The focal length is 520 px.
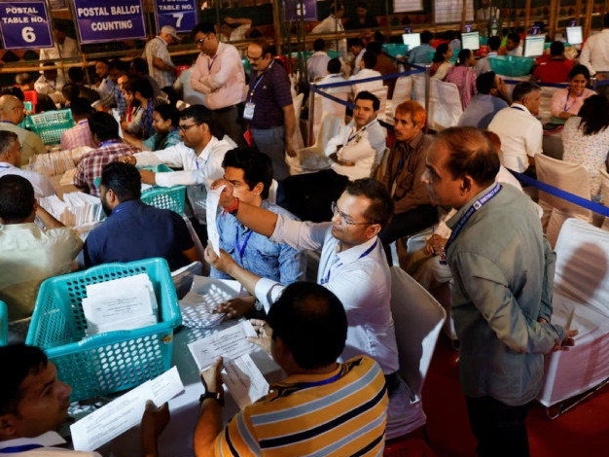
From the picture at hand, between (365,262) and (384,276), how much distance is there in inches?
3.5

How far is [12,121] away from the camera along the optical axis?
4.54 m

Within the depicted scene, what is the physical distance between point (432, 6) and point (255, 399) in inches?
502

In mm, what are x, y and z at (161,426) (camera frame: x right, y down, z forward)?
(-409, 565, 1490)

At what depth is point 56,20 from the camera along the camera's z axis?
8547 millimetres

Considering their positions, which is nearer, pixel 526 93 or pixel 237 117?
pixel 526 93

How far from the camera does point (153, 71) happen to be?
6.61 meters

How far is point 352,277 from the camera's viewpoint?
183 cm

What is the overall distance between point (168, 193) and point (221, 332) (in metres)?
1.60

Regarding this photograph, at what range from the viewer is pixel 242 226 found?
241 centimetres

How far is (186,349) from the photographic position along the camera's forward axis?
1868 mm

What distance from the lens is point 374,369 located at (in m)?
1.37

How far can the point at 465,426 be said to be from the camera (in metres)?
2.46

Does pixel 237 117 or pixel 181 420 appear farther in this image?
pixel 237 117

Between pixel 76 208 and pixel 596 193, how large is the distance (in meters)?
3.62

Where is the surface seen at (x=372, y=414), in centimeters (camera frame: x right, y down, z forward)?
(17, 47, 131)

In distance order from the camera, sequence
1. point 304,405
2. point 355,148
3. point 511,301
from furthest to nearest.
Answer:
point 355,148 → point 511,301 → point 304,405

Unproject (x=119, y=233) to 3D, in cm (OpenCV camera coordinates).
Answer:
(-85, 2, 241)

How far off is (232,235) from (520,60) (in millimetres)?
7106

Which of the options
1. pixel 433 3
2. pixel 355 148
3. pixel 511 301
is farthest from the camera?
pixel 433 3

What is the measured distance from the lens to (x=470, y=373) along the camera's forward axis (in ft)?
5.64

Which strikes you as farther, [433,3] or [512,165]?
[433,3]

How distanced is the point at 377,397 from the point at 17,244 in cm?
171
